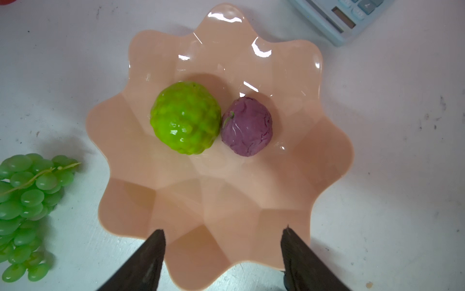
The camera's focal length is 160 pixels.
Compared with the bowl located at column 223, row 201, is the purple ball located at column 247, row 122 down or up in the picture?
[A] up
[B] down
A
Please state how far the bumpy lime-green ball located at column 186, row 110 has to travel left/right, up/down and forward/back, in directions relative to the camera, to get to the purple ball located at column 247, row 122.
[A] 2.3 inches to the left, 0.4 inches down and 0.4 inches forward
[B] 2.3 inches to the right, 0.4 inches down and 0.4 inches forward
B
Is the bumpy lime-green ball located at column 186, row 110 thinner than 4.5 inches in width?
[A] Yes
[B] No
A
